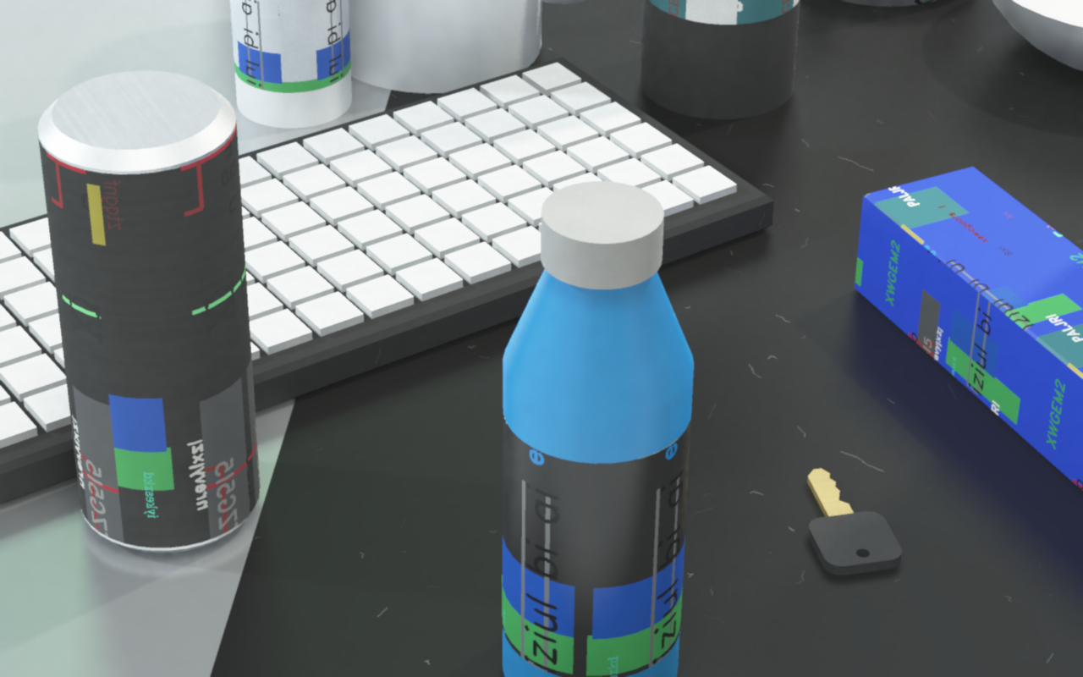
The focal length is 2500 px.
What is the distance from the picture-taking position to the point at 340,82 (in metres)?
0.944

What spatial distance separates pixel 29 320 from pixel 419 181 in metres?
0.151

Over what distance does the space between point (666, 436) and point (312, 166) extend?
0.976 feet

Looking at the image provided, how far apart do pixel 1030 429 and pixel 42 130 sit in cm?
31.5

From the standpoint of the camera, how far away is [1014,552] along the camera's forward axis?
28.83 inches

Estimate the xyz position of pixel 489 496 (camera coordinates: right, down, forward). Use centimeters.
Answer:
(-1.6, 4.7, 75.2)

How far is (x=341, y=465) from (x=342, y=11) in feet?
0.758

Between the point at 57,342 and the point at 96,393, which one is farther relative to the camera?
the point at 57,342

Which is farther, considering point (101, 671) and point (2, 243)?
point (2, 243)

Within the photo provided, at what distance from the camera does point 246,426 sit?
720 mm

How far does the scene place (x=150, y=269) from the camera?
26.39 inches

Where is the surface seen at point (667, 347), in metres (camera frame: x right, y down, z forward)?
(0.031, 0.002, 0.619)

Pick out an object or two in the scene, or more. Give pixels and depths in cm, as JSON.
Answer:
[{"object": "key", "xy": [849, 533], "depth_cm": 73.3}]

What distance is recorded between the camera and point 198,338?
688mm

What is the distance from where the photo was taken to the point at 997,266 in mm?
793

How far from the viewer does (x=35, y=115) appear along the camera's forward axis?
0.949 meters

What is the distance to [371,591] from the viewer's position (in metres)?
0.714

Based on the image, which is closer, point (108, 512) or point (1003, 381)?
point (108, 512)
